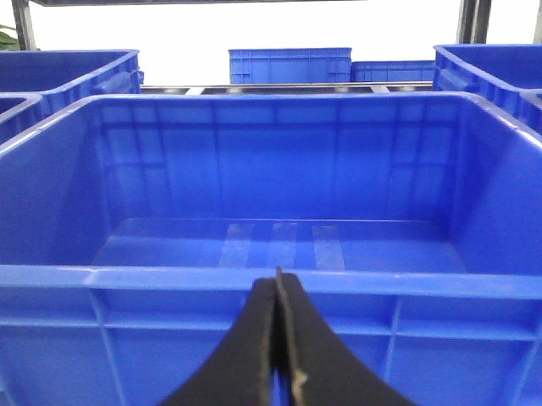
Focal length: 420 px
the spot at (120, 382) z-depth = 8.6 inches
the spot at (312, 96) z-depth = 17.9 inches
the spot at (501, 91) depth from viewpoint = 19.0 inches
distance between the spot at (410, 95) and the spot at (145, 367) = 14.6 inches
